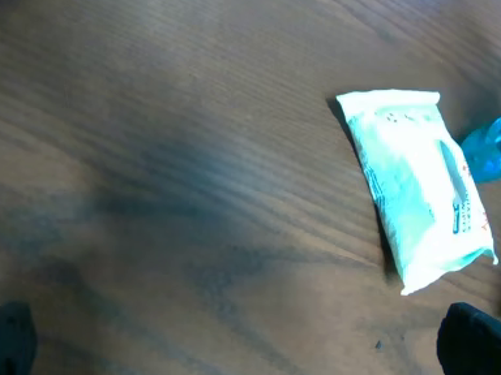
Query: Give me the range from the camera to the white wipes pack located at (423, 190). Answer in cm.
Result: roughly 23.3 centimeters
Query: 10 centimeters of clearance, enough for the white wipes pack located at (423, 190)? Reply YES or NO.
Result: YES
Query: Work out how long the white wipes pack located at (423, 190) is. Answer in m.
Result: roughly 0.115 meters
